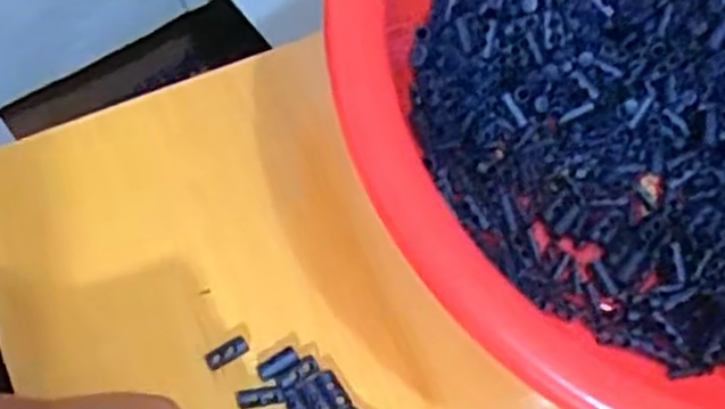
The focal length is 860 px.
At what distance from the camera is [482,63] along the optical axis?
412 millimetres

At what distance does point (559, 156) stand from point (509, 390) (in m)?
0.113

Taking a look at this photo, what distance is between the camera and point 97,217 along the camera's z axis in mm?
388

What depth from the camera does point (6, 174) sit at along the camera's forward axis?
396 millimetres

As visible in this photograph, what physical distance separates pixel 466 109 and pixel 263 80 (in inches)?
3.83

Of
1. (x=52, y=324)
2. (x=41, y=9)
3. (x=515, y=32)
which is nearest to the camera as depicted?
(x=52, y=324)

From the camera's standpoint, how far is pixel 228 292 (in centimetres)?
38.8

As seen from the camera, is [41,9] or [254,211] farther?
[41,9]

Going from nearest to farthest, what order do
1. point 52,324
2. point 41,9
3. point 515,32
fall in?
point 52,324, point 515,32, point 41,9

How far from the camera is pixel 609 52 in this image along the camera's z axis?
0.422m

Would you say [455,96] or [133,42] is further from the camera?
[133,42]

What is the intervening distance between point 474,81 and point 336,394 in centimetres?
16.0

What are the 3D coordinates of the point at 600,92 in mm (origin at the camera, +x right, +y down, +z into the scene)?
(115, -54, 421)

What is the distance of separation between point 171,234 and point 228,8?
1.583ft

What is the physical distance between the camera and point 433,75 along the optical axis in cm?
40.3

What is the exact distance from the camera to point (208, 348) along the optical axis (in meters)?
0.379

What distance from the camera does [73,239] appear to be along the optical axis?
0.384 meters

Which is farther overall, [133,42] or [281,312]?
[133,42]

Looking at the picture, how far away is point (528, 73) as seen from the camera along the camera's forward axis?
41.6 centimetres

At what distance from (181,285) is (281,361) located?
57 mm

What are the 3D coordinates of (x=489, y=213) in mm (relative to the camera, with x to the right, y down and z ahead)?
(59, 4, 404)

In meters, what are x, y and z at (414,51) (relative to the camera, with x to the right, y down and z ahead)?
(0.024, -0.070, 0.399)

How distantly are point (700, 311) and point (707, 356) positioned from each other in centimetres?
2.2
